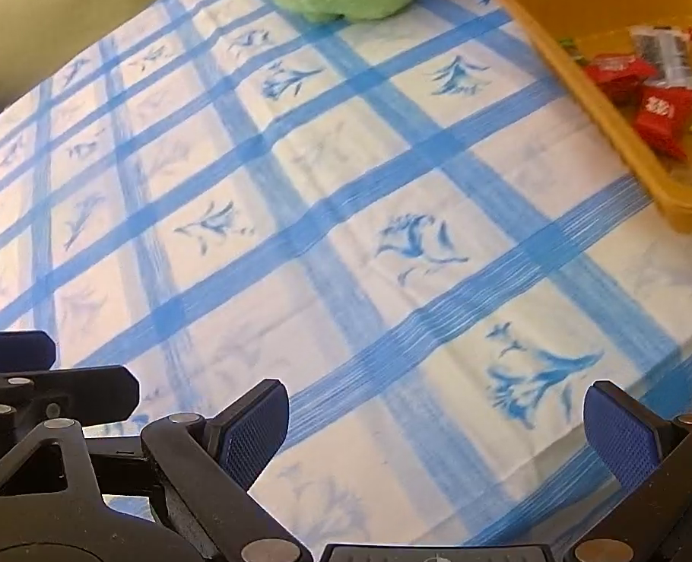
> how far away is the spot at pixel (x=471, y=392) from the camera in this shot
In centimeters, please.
The depth is 28 centimeters.
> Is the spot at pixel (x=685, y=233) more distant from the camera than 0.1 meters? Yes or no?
Yes.
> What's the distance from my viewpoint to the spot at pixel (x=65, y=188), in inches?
About 21 inches.
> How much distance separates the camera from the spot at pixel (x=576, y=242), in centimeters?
Estimated at 30 centimeters.
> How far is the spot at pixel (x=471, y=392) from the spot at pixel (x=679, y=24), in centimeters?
roughly 37 centimeters
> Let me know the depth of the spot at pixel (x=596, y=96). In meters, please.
0.27 meters or so.
